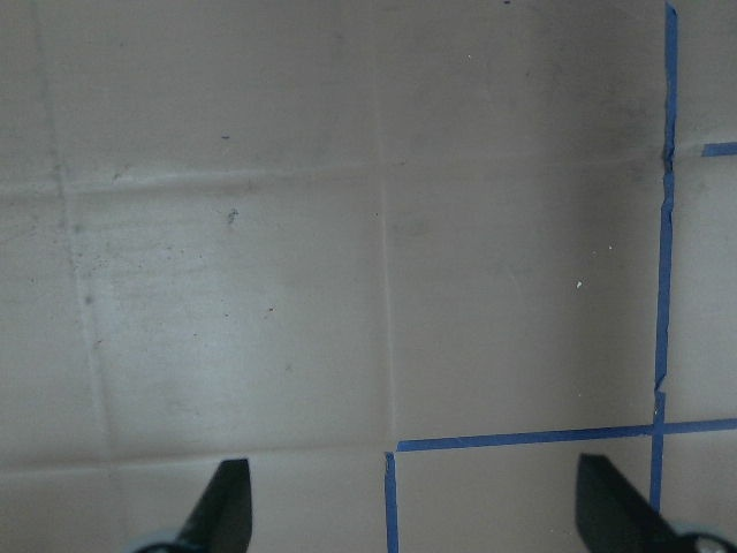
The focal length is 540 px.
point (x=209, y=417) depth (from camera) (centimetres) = 45.8
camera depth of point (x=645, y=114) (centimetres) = 42.3
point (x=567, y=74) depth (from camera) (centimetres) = 41.7
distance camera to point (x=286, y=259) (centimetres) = 43.7
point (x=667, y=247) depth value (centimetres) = 44.1
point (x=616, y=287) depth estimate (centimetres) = 44.6
